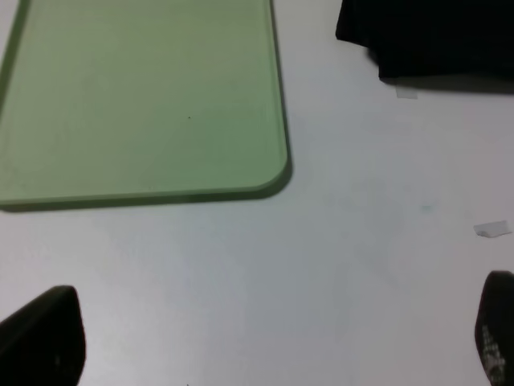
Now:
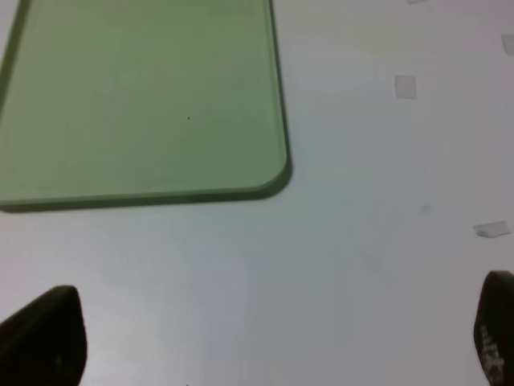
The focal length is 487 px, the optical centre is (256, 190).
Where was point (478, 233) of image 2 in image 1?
[478, 233]
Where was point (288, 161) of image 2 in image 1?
[289, 161]
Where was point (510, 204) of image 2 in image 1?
[510, 204]
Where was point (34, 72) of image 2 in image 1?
[34, 73]
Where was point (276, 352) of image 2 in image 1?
[276, 352]
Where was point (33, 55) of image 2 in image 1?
[33, 55]
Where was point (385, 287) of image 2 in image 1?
[385, 287]
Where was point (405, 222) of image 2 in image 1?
[406, 222]
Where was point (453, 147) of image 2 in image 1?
[453, 147]
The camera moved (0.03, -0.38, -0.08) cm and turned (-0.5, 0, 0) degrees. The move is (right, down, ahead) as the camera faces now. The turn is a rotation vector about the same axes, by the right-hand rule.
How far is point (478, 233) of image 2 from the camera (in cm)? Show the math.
Same point in image 1: (478, 233)
Lens distortion: small
Corrected for the turn = (478, 233) rotated by (0.5, 0, 0) degrees = (478, 229)
Disparity in y = 229 - 233 = -4 px, too small to triangulate
Depth by eye: about 40.0 cm
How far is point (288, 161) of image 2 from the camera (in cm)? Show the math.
Same point in image 1: (289, 161)
Lens distortion: small
Corrected for the turn = (289, 161) rotated by (0.5, 0, 0) degrees = (289, 157)
Disparity in y = 157 - 161 = -4 px, too small to triangulate
Depth by eye: about 43.6 cm
